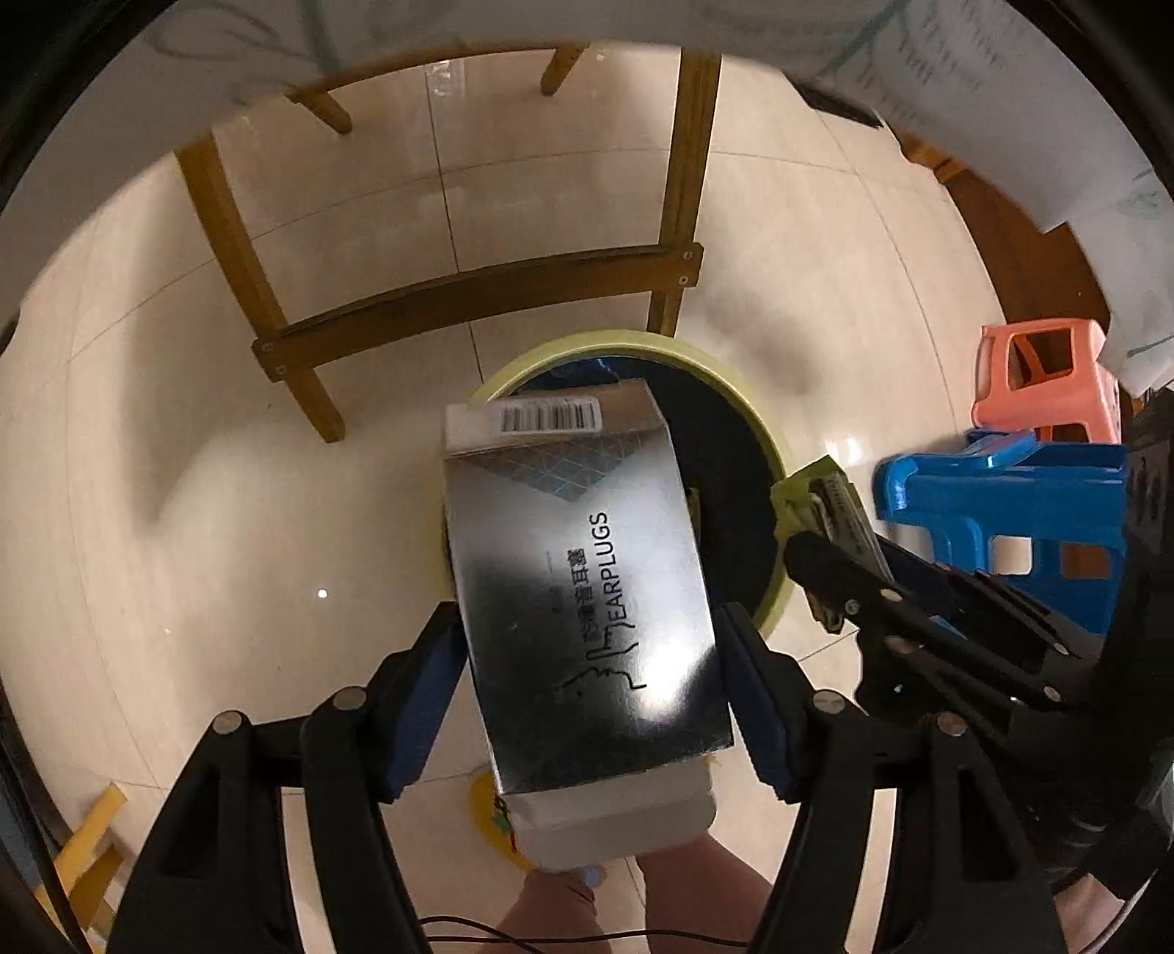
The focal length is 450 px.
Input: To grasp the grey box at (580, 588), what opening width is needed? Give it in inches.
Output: 2.2
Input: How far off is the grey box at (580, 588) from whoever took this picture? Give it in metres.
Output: 0.099
